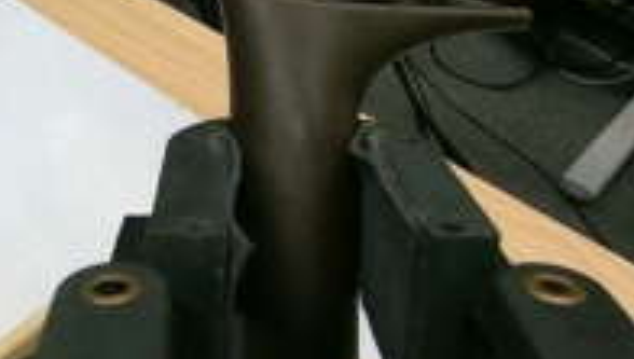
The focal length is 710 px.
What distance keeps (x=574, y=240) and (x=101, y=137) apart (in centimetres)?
26.4

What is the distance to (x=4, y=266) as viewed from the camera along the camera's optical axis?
12.10 inches

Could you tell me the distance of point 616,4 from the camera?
69.58 inches

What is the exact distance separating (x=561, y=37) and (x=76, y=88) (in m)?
1.624

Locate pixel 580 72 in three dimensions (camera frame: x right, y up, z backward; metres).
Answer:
(0.607, 0.251, -1.704)

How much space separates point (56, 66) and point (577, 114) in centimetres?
136.9

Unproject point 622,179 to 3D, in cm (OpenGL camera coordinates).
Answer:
(58.9, 0.3, -144.5)

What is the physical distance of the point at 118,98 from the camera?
403 mm

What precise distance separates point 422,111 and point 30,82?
1.164 meters

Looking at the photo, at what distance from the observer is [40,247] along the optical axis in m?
0.319

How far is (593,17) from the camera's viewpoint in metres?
1.893

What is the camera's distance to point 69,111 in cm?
38.9

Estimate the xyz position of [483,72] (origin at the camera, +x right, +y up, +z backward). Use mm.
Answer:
(376, 247, -1653)

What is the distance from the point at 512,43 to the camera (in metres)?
1.759

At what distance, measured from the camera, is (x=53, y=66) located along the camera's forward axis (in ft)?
1.367

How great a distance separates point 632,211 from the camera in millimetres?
1379
